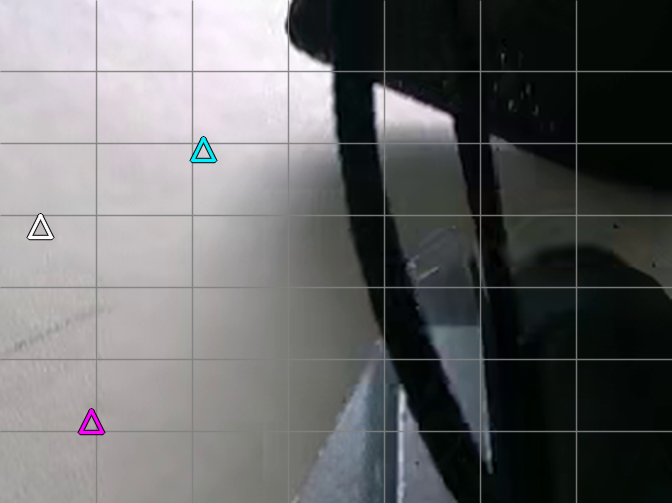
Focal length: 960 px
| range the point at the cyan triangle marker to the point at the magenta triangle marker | 0.046 m |
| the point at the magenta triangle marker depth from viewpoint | 0.109 m |
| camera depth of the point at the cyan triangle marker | 0.139 m |
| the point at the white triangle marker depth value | 0.127 m |
